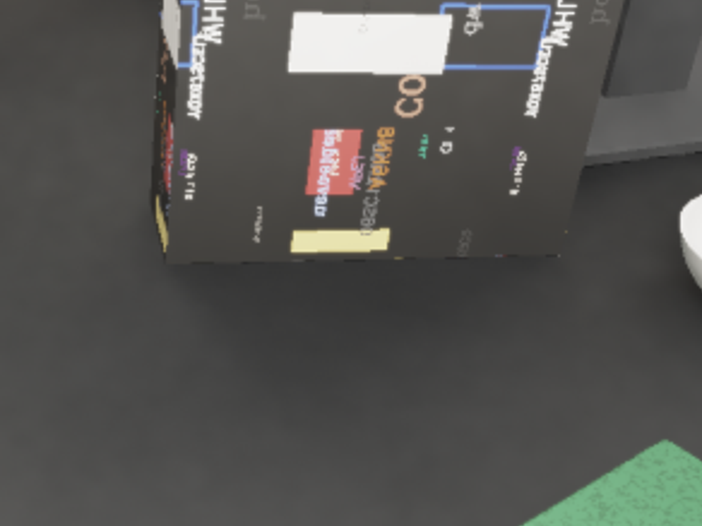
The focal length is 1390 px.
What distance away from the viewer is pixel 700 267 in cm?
60.2

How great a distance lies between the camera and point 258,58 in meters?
0.560

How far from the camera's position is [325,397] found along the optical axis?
0.536 metres

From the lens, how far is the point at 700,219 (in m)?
0.645

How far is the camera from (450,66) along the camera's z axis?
583mm

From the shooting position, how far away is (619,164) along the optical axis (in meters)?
0.741
